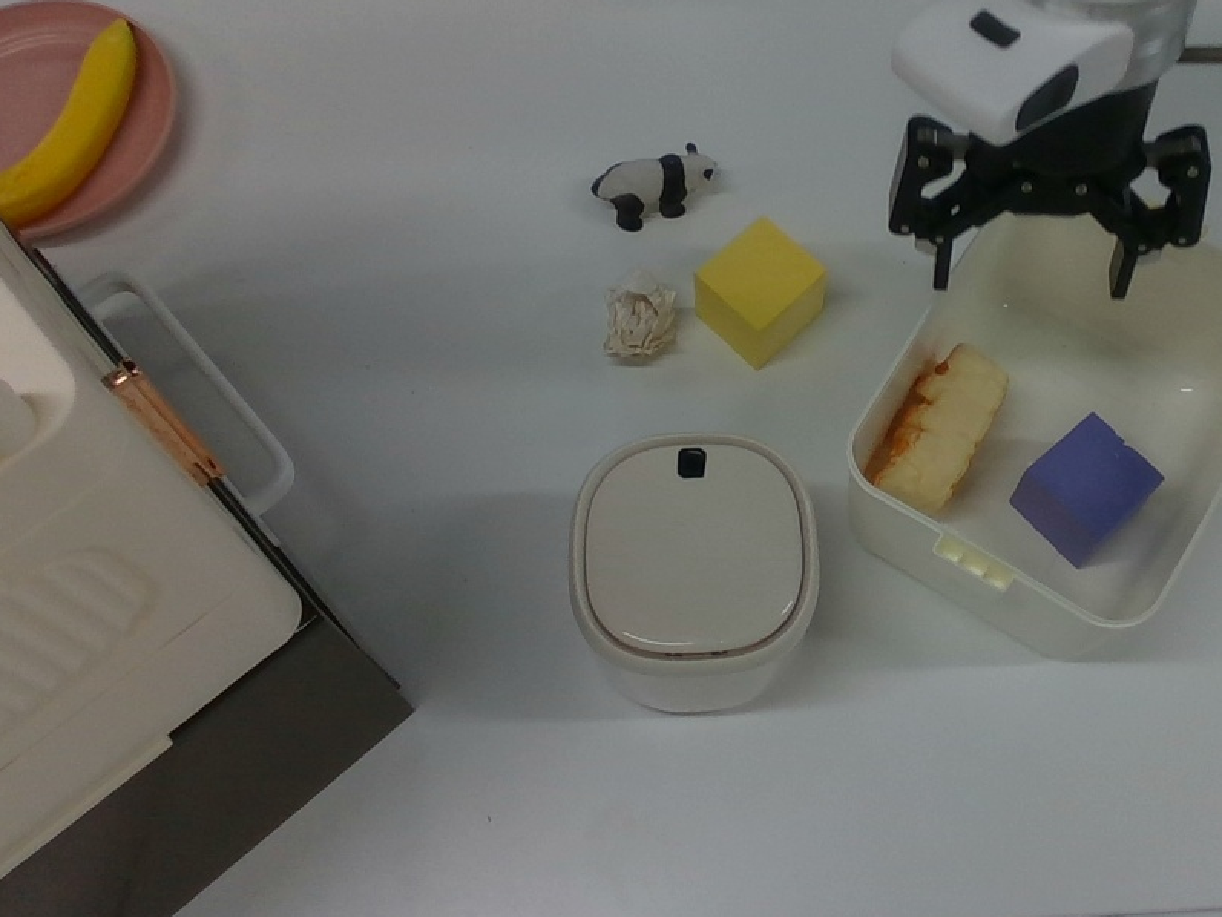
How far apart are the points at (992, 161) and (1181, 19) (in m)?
0.121
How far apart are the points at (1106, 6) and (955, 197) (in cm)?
17.7
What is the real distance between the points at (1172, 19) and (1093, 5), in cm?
3.8
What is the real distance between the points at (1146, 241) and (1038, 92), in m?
0.174
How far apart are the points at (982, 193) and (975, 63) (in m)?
0.152
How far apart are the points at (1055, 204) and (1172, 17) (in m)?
0.137
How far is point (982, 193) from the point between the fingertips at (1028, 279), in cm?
6.7
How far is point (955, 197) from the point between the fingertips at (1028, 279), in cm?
6.8
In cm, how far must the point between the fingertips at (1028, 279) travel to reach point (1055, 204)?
7.1
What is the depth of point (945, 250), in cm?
69.8
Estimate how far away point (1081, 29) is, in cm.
53.3
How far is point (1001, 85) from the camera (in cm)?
53.2
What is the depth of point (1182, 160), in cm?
63.9
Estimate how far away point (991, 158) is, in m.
0.643
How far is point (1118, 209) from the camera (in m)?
0.658
